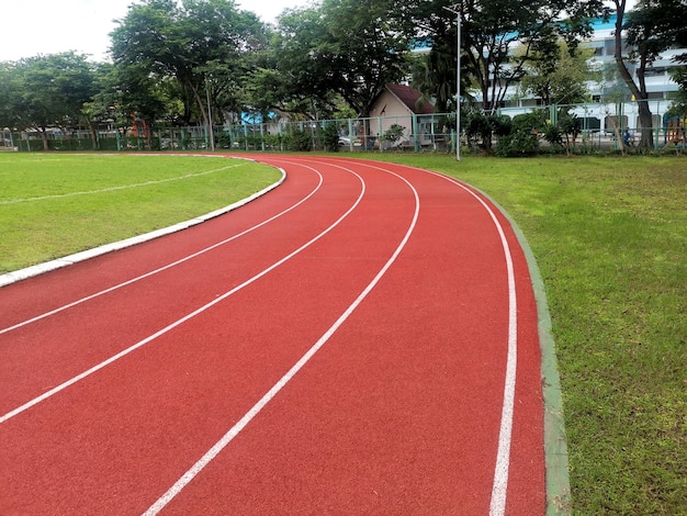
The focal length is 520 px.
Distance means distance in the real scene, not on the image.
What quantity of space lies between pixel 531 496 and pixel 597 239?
661cm

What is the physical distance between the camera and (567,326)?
17.6ft

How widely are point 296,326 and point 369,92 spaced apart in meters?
37.0

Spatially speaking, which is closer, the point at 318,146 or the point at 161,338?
the point at 161,338

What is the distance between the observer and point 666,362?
174 inches

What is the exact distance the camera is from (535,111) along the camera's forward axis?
2531cm

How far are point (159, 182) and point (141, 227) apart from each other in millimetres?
7888

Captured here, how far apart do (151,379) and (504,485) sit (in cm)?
314

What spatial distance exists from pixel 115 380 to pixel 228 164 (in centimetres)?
2424

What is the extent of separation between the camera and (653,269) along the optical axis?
22.6ft

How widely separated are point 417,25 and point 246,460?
30938 mm

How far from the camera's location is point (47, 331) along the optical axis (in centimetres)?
591

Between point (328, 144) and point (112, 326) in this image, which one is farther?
point (328, 144)

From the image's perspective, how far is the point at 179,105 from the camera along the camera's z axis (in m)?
60.2

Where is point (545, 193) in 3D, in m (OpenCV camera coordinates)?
(5.66, -1.79, 14.45)

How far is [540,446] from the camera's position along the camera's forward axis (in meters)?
3.52

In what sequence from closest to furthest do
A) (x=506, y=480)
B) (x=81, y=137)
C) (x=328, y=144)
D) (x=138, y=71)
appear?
1. (x=506, y=480)
2. (x=328, y=144)
3. (x=138, y=71)
4. (x=81, y=137)

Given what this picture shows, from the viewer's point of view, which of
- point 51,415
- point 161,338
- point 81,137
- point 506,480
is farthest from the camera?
point 81,137

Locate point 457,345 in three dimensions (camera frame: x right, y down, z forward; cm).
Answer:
(115, 88, 522)

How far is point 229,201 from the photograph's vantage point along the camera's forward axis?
1534 cm

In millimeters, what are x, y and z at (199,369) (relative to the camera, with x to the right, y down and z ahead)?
(-1352, 1044, 4844)

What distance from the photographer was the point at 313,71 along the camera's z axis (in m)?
37.9
